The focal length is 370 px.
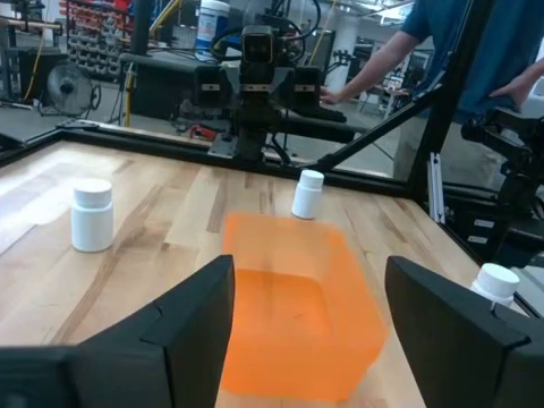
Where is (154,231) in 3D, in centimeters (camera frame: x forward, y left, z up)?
(46.3, 14.7, -3.5)

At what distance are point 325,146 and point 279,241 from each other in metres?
0.648

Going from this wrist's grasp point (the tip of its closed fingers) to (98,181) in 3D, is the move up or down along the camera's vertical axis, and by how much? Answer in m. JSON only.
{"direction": "up", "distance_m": 0.043}

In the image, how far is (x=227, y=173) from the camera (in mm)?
694

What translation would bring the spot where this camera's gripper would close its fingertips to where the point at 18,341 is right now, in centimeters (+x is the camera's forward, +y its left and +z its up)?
(16.8, 20.3, -8.4)

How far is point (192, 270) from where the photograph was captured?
40.6 centimetres

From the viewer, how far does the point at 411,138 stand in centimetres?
82.6

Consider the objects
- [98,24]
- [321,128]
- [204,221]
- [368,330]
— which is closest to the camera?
[368,330]

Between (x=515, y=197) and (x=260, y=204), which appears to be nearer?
(x=260, y=204)

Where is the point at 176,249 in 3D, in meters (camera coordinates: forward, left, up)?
(0.435, 0.113, -0.054)

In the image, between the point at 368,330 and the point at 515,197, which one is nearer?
the point at 368,330

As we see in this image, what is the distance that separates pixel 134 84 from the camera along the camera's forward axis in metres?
1.123

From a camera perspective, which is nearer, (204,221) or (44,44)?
(204,221)

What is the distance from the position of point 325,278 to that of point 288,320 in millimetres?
74

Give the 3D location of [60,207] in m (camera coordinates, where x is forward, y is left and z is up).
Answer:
(0.468, 0.268, -0.005)

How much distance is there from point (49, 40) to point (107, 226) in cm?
409.9

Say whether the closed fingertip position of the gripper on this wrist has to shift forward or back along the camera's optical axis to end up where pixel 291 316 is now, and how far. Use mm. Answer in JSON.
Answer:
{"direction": "forward", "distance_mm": 255}

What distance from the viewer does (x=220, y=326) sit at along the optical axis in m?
0.087

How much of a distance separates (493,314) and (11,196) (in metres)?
0.549

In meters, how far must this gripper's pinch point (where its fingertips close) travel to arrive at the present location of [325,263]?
0.306

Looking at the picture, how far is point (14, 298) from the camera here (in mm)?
317

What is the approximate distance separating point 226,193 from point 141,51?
682 mm

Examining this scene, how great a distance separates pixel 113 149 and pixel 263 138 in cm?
28.7

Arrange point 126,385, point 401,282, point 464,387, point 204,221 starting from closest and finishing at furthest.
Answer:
point 126,385 < point 464,387 < point 401,282 < point 204,221

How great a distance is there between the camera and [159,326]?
0.211ft

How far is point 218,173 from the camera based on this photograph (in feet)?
2.251

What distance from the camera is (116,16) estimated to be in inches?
138.40
